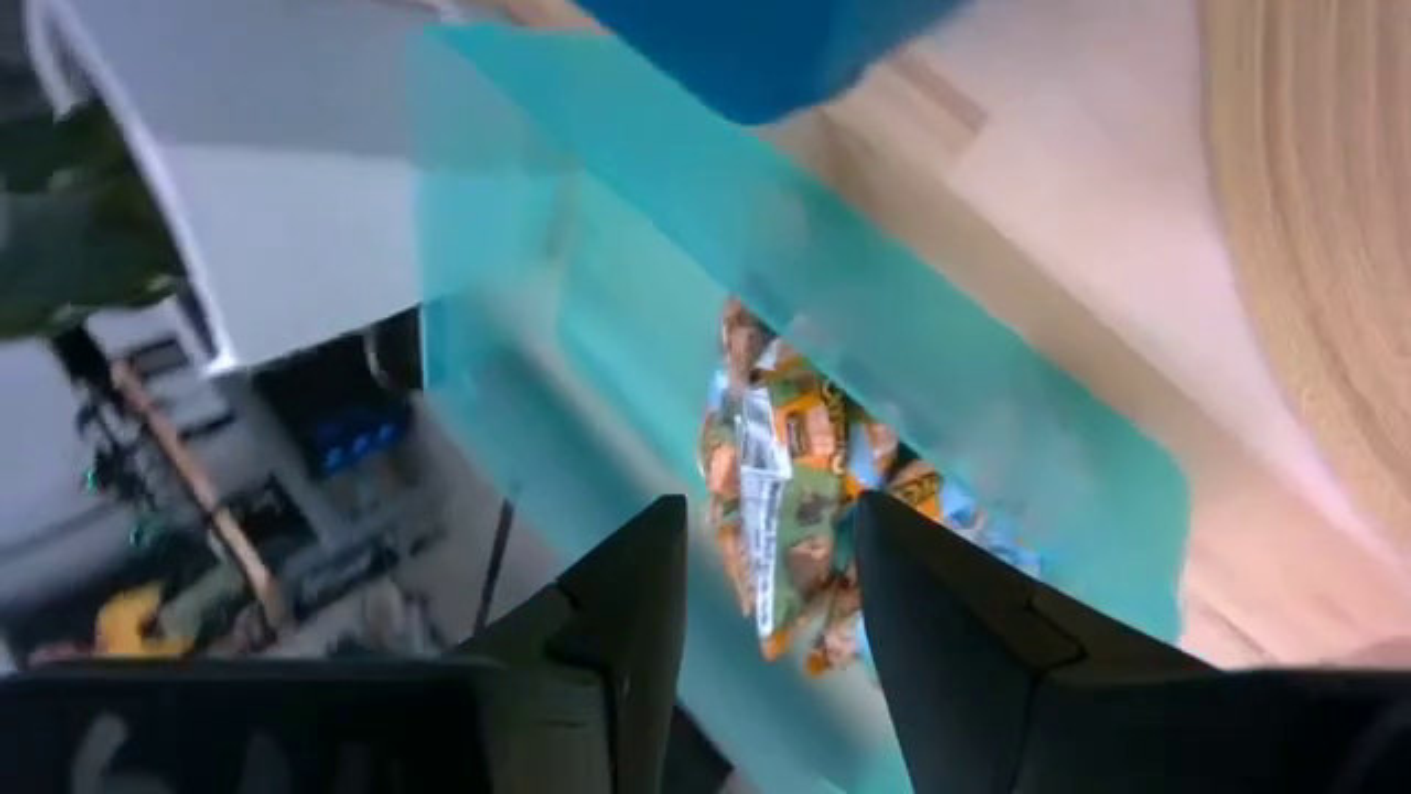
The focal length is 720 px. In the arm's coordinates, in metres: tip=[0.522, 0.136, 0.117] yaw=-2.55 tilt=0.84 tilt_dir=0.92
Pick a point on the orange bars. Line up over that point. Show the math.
Orange bars: pixel (796, 497)
Where the gripper would land: (1088, 305)
Error right in the picture ≈ -0.057 m
Error up in the picture ≈ -0.075 m
Picture right, in the arm's axes = (cos(yaw), sin(yaw)) = (cos(-2.55), sin(-2.55)) = (-0.830, -0.558)
Picture up, in the arm's axes = (-sin(yaw), cos(yaw)) = (0.558, -0.830)
Move = error right × picture right + error up × picture up = -0.057 × (-0.830, -0.558) + (-0.075) × (0.558, -0.830) = (0.005, 0.094) m
Target = tip + move = (0.522, 0.136) + (0.005, 0.094) = (0.527, 0.230) m
Length of the move = √(0.005² + 0.094²) = 0.094 m
Lined up already (within 0.02 m)? 0.094 ≥ 0.02, so no
